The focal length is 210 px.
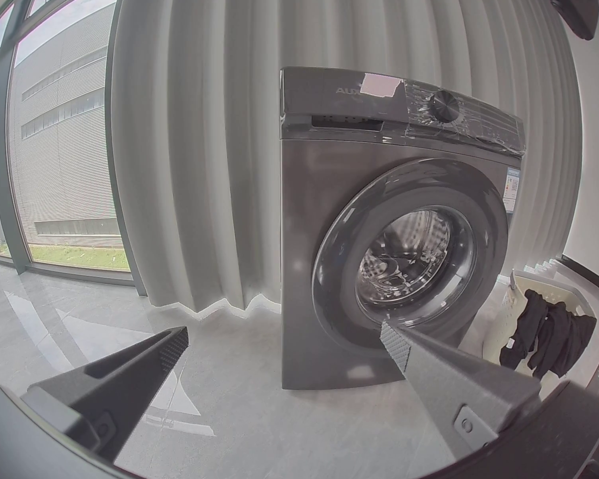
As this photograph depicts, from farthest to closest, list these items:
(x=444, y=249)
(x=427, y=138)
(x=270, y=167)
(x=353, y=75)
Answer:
(x=270, y=167)
(x=444, y=249)
(x=427, y=138)
(x=353, y=75)

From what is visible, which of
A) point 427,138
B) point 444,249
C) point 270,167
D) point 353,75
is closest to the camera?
point 353,75

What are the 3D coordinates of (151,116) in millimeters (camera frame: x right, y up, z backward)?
(-545, 457, -571)

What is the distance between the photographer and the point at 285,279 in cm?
41.5

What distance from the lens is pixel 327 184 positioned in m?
0.343

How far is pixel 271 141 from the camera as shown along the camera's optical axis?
2.189ft

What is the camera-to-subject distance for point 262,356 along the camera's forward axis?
71.9 cm

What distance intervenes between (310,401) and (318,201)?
61.5 centimetres

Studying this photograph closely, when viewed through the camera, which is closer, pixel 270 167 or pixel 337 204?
pixel 337 204

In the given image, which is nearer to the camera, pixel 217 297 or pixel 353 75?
pixel 353 75

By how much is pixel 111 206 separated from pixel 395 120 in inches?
54.22

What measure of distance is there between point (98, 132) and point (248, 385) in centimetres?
136.9

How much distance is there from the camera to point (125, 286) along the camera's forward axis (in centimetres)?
99.5

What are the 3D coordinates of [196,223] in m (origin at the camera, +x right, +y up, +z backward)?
(-0.406, 0.059, -0.751)

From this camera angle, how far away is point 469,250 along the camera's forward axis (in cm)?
40.8

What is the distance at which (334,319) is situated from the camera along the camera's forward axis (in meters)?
0.416

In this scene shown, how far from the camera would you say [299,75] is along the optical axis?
27.2cm

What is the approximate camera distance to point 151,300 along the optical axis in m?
0.839

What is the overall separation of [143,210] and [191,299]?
0.442 meters

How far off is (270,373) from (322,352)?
278 mm

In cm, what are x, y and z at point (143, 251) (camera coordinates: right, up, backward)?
(-67.2, -6.4, -75.2)

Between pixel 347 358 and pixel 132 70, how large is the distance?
1.222 metres
